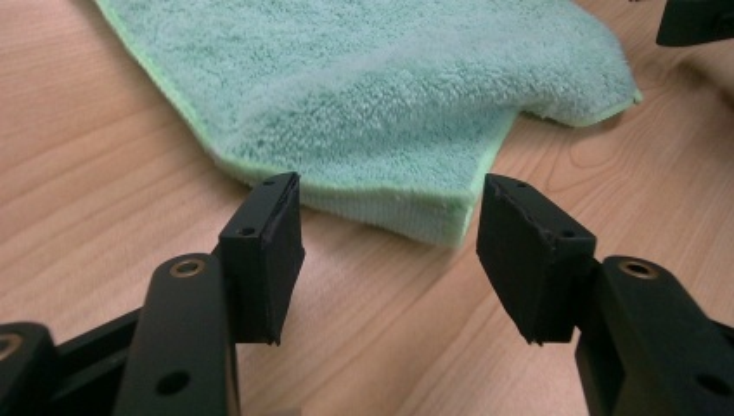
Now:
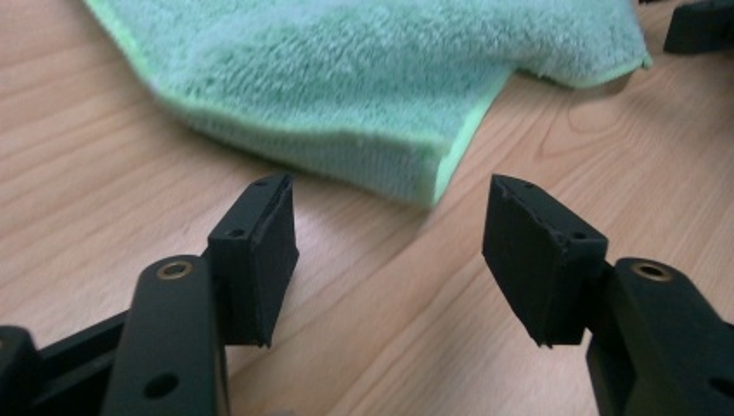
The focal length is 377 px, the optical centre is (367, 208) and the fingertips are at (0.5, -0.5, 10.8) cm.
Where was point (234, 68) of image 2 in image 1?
[281, 131]
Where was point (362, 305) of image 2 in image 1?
[399, 336]
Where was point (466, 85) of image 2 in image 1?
[478, 130]
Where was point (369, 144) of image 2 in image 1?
[405, 199]
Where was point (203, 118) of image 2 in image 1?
[257, 177]
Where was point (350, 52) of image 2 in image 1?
[380, 112]
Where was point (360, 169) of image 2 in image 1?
[396, 217]
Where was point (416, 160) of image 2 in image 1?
[446, 211]
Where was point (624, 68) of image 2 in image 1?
[617, 107]
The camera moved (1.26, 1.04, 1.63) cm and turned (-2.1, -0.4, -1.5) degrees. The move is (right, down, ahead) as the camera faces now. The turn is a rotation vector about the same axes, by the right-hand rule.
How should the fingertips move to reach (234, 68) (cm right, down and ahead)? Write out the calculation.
In image 1: (281, 131)
Lens distortion: small
Corrected for the turn = (281, 131) rotated by (2.1, 0.4, 1.5) degrees = (285, 114)
Parallax in x = 285 − 234 = 51 px
Pixels from centre = 285 − 367 = -82 px
Depth = (focal length × move right − pixels from centre × move ahead) ÷ parallax = (377 × 1.26 − (-82) × 1.63) ÷ 51 = (475.02 − (-133.66)) ÷ 51 = 608.68 ÷ 51 = 11.9 cm
Right of the camera = (x − centre x) × depth ÷ focal length = (234 − 367) × 11.9 ÷ 377 = -4.2 cm
Down from the camera = (y − centre y) × depth ÷ focal length = (68 − 208) × 11.9 ÷ 377 = -4.4 cm
From the fingertips = (right, down, depth) − fingertips = (-4.2, -4.4, 11.9) − (0.5, -0.5, 10.8) = (-4.7, -3.9, 1.1) cm
Between the fingers? no
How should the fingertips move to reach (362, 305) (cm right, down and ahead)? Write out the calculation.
In image 1: (399, 336)
Lens distortion: small
Corrected for the turn = (399, 336) rotated by (2.1, 0.4, 1.5) degrees = (398, 322)
Parallax in x = 398 − 362 = 36 px
Pixels from centre = 398 − 367 = 31 px
Depth = (focal length × move right − pixels from centre × move ahead) ÷ parallax = (377 × 1.26 − 31 × 1.63) ÷ 36 = (475.02 − 50.53) ÷ 36 = 424.49 ÷ 36 = 11.8 cm
Right of the camera = (x − centre x) × depth ÷ focal length = (362 − 367) × 11.8 ÷ 377 = -0.2 cm
Down from the camera = (y − centre y) × depth ÷ focal length = (305 − 208) × 11.8 ÷ 377 = 3.0 cm
From the fingertips = (right, down, depth) − fingertips = (-0.2, 3.0, 11.8) − (0.5, -0.5, 10.8) = (-0.7, 3.5, 1.0) cm
Between the fingers? no
